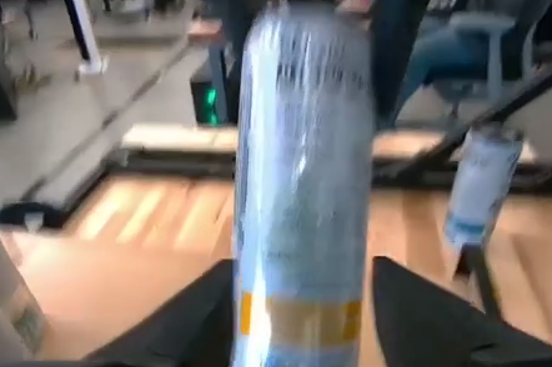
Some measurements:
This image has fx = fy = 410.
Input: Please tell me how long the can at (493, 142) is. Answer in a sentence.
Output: My estimate is 15.6 centimetres.
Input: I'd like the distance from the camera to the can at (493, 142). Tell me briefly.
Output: Close to 42.4 centimetres.
